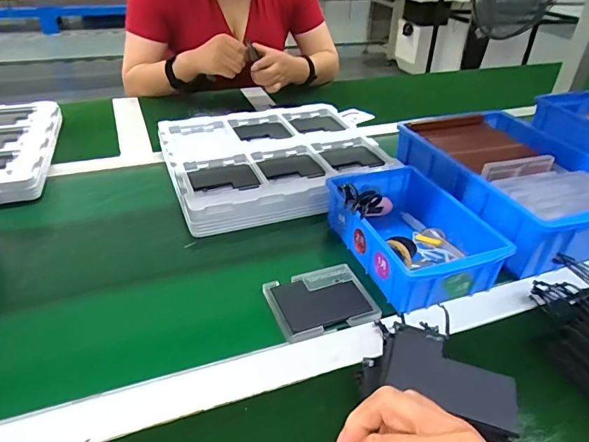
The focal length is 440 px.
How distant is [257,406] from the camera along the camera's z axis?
357mm

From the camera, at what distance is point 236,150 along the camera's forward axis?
660mm

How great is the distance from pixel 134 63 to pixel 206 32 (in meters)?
0.170

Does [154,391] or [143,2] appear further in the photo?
[143,2]

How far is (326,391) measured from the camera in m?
0.374

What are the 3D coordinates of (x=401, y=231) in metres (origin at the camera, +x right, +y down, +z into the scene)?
(0.138, 0.013, 0.559)

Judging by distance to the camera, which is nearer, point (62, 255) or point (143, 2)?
point (62, 255)

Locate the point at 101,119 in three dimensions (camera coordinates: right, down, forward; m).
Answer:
(-0.364, -0.191, 0.824)

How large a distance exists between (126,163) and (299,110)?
31.4 centimetres

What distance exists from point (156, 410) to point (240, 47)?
0.655 meters

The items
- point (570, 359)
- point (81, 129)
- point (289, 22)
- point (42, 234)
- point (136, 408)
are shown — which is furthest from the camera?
point (289, 22)

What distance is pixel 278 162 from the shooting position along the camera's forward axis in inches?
25.49

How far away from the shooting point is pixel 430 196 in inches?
21.82

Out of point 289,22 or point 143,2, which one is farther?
point 289,22

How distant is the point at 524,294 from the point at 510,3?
3.903ft

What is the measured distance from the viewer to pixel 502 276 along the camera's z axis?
1.709 feet

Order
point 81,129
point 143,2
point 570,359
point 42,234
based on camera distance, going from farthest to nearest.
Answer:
point 143,2, point 81,129, point 42,234, point 570,359

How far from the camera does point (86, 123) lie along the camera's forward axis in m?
0.811

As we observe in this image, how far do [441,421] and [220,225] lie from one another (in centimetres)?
35.9

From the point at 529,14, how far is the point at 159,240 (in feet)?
4.367

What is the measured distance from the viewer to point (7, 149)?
0.651 m

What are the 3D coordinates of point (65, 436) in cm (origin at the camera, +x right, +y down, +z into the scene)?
(-17.3, 16.2, 32.9)

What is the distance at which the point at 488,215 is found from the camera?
0.520 metres
